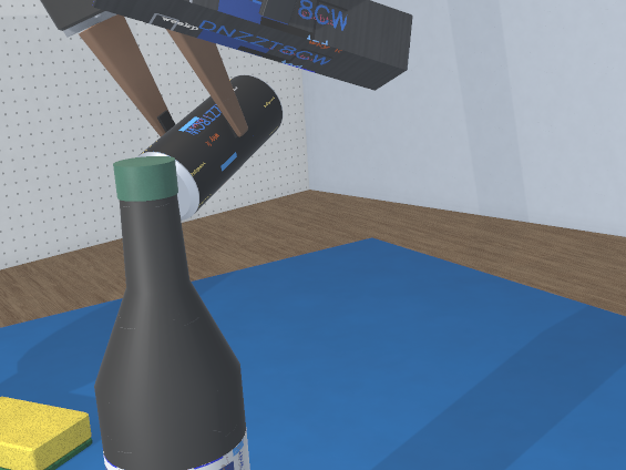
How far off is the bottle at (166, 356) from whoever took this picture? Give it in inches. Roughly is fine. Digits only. 16
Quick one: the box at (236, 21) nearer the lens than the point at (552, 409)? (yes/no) yes
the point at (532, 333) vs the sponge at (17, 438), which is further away point at (532, 333)
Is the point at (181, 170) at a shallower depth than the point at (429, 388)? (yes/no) yes
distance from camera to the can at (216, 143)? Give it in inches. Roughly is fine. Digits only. 22
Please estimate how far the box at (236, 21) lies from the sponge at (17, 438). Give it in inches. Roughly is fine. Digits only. 17
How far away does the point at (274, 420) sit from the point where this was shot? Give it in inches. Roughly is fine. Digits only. 31
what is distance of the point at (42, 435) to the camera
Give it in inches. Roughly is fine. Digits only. 28
